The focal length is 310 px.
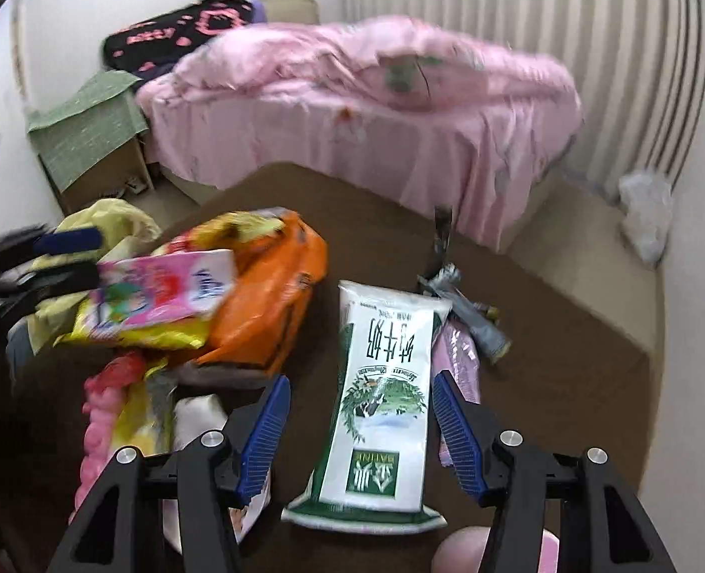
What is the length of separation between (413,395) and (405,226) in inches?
7.81

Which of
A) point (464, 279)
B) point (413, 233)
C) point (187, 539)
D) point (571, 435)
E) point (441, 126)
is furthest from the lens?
point (441, 126)

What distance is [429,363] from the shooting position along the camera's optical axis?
0.586 feet

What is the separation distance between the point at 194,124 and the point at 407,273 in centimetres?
92.7

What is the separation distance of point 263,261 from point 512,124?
0.435m

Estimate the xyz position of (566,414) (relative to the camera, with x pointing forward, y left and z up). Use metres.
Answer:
(0.187, -0.170, -0.100)

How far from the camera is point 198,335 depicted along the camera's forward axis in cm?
15.6

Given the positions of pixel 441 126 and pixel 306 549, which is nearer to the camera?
pixel 306 549

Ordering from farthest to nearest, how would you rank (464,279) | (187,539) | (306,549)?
(464,279)
(306,549)
(187,539)

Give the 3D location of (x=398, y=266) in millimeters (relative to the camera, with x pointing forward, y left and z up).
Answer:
(279, -42, 18)

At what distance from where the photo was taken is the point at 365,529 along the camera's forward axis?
119 millimetres

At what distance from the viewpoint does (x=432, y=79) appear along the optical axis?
0.989 ft

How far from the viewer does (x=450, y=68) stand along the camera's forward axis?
29.9 centimetres

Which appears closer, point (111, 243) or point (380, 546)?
point (380, 546)

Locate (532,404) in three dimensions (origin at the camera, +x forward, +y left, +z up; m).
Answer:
(0.195, -0.138, -0.089)

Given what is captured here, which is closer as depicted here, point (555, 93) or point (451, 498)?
point (451, 498)

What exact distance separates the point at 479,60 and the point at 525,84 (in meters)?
0.187

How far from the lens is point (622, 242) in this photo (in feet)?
3.679

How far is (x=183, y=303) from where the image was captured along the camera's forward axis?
0.166 meters

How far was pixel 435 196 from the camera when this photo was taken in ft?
1.301

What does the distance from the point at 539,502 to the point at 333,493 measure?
0.111 meters

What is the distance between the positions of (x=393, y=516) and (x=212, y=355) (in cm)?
12.9

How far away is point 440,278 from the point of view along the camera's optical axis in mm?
244
